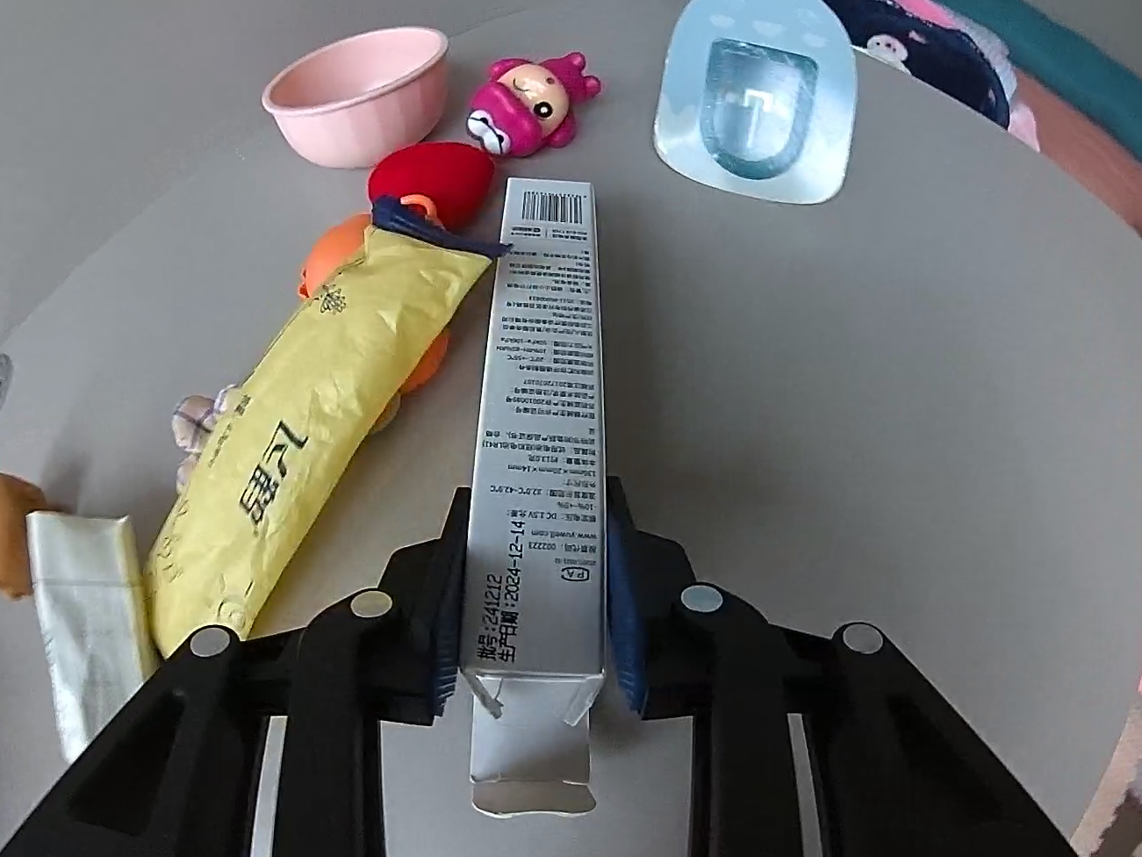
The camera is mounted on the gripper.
An instruction says 'move ___ from the pale blue blister pack to reach the crumpled yellow wrapper' in the camera's view. Which word would make it wrong, left or right? right
With x growing to the right, is centre_x minus the pale blue blister pack's x greater than zero? no
Pulling a blind down over this picture from the top, which disappears first: the pale blue blister pack or the crumpled yellow wrapper? the pale blue blister pack
Subtracting the camera distance of the pale blue blister pack from that of the crumpled yellow wrapper, is the result positive or negative? negative
If you stood in front of the camera looking at it, would the crumpled yellow wrapper be on your left? no
